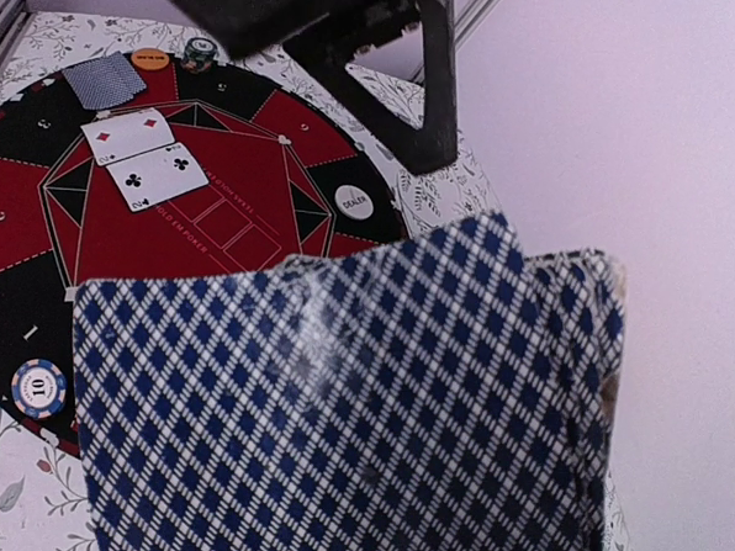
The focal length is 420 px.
From the lens, the dealer button seen at (x=355, y=204) is about eighteen inches away.
Between pixel (x=641, y=441) and pixel (x=49, y=531), the one more in the foreground is pixel (x=49, y=531).
Comparing pixel (x=47, y=54) and pixel (x=11, y=222), the smaller distance from the camera belongs to pixel (x=11, y=222).
From where the picture was taken, pixel (x=168, y=126) is about fifteen inches away.
Straight-line distance, the dealer button seen at (x=355, y=204) to pixel (x=49, y=531): sixteen inches.
Pixel (x=221, y=215) lies at roughly fifteen inches from the camera.
